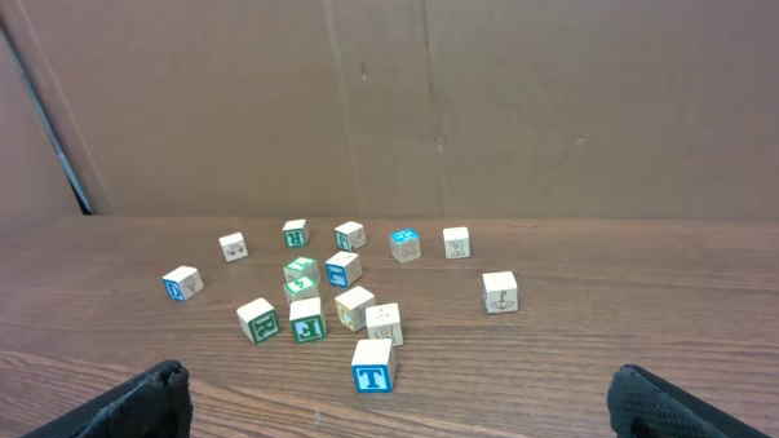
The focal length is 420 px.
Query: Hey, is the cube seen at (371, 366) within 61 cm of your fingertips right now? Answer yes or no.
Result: yes
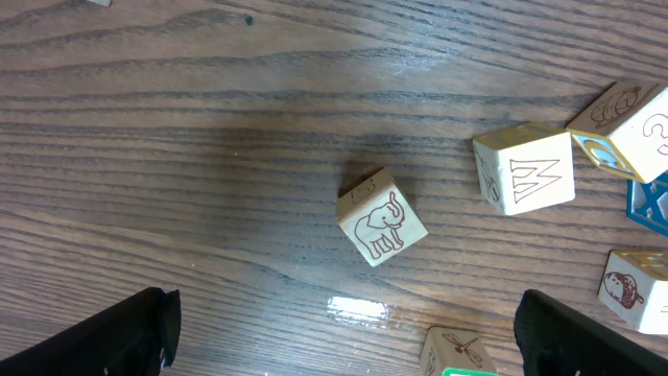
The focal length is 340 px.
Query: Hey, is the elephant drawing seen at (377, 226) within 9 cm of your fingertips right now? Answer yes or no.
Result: yes
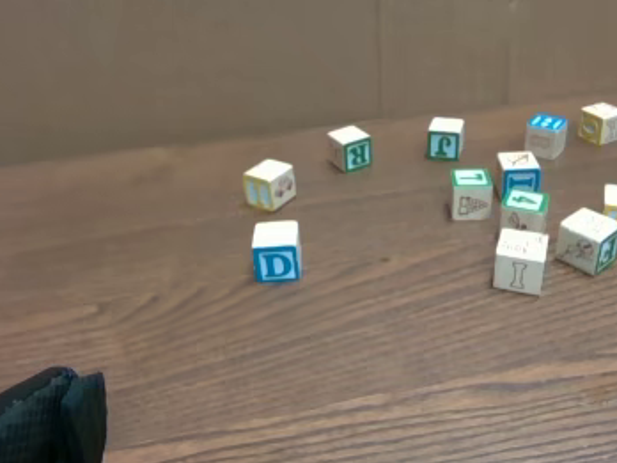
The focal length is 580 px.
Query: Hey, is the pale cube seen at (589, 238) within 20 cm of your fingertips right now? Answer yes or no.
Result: no
